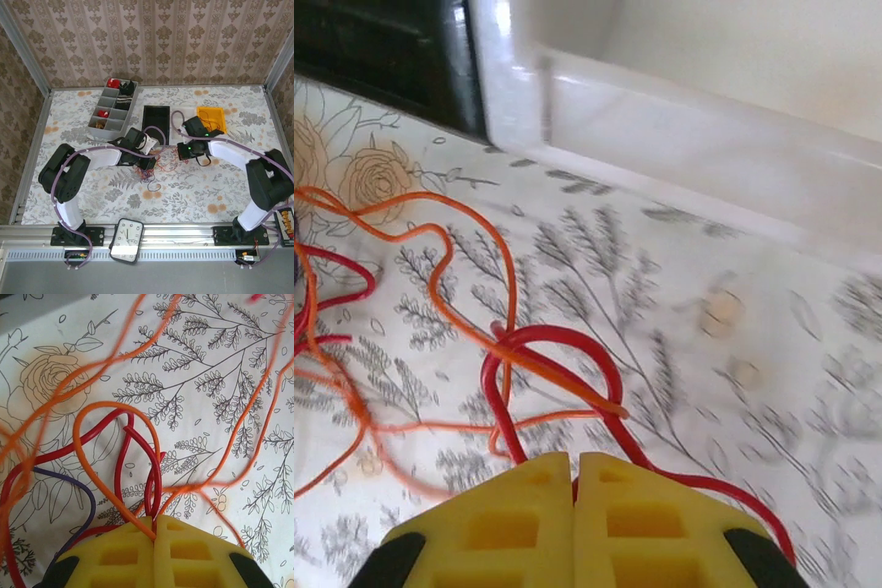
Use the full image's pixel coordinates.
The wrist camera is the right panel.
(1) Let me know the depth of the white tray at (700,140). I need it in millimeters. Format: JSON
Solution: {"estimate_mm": 98}
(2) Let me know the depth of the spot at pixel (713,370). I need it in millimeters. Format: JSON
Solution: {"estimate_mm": 140}
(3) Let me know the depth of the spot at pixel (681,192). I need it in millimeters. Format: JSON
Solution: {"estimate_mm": 107}
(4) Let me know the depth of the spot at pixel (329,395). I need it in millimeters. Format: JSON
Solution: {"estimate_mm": 168}
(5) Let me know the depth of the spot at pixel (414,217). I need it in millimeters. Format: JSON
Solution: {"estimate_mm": 158}
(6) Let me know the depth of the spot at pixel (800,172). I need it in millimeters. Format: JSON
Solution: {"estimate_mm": 95}
